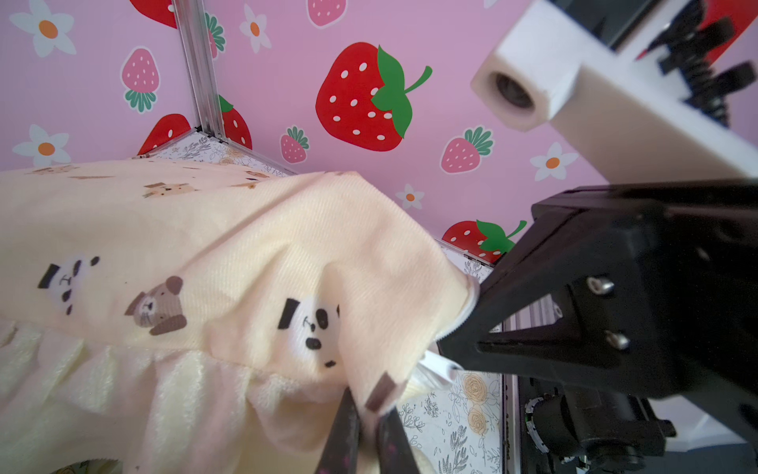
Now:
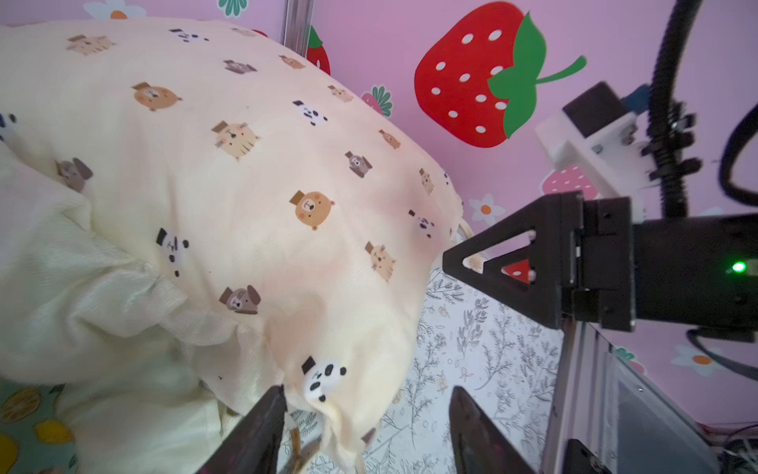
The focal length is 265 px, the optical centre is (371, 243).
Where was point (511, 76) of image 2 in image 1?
[386, 93]
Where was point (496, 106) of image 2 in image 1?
[385, 116]
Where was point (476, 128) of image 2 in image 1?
[377, 137]
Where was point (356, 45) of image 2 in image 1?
[262, 100]
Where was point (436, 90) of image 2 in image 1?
[336, 118]
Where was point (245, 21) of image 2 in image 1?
[159, 111]
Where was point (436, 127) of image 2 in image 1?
[347, 145]
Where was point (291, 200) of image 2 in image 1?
moved
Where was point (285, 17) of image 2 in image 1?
[194, 94]
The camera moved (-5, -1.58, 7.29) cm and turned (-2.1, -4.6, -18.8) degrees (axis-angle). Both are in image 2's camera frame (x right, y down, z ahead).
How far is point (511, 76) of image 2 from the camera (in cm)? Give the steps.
Same point in image 1: (386, 93)
Lens distortion: small, but non-square pixels can throw off triangulation
Depth by eye ~ 34.9 cm
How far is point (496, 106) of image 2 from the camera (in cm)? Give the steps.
Same point in image 1: (385, 116)
Lens distortion: small, but non-square pixels can throw off triangulation
Depth by eye ~ 37.5 cm
